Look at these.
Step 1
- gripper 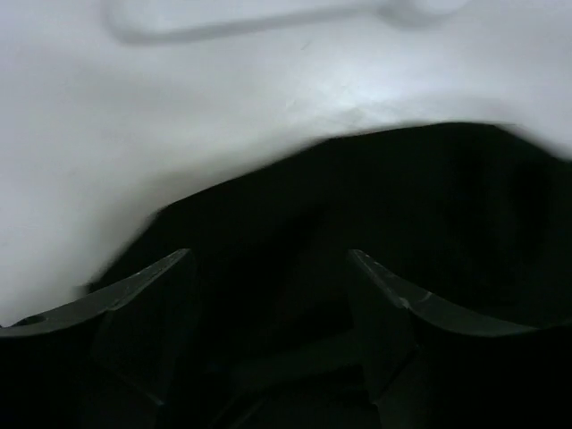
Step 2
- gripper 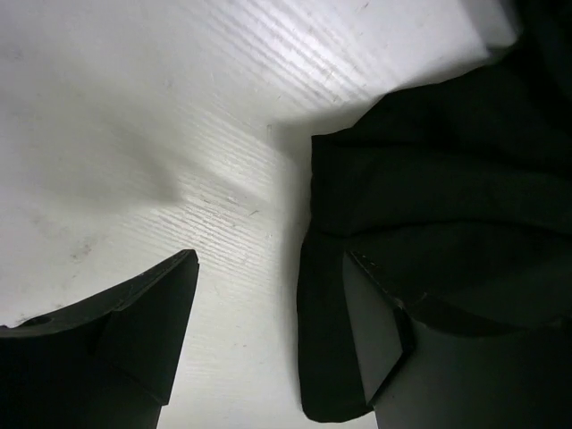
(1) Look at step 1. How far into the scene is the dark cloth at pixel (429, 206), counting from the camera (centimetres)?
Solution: 23.9 centimeters
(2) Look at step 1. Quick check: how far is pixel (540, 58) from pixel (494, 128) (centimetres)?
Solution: 5.6 centimeters
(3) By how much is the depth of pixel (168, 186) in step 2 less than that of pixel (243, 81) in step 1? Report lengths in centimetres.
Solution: 6.5 centimeters
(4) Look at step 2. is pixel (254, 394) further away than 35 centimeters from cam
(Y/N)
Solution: N
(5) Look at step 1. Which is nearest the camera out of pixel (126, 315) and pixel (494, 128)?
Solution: Pixel (126, 315)
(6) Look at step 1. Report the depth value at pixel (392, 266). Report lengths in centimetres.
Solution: 24.1 centimeters
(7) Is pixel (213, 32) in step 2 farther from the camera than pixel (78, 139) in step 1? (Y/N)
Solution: N
